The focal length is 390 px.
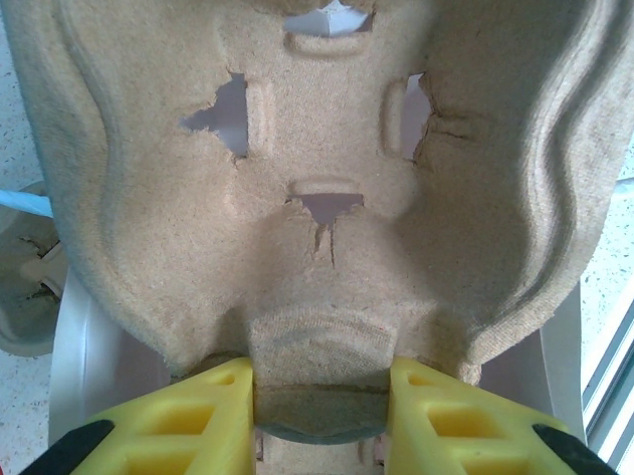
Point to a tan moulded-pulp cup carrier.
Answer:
[317,178]

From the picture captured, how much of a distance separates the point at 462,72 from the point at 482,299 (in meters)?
0.053

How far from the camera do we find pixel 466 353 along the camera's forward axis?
85mm

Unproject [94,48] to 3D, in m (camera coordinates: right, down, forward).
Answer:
(-0.038, -0.032, 0.066)

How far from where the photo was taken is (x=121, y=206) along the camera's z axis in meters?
0.078

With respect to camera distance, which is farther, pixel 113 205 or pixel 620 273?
pixel 620 273

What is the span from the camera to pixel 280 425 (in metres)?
0.089

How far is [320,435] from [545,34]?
93mm

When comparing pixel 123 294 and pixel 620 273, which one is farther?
pixel 620 273

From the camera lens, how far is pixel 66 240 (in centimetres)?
7.7

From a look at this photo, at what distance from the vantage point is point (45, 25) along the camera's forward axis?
0.063 meters

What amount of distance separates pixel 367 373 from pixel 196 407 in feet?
0.118

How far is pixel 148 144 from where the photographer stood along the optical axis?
79 millimetres

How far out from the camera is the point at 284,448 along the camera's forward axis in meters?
0.097

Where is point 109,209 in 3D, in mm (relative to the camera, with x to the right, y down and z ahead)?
(-41, -6, 77)

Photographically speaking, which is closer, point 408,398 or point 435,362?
point 408,398

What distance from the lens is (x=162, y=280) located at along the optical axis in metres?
0.088

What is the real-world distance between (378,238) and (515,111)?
47 millimetres
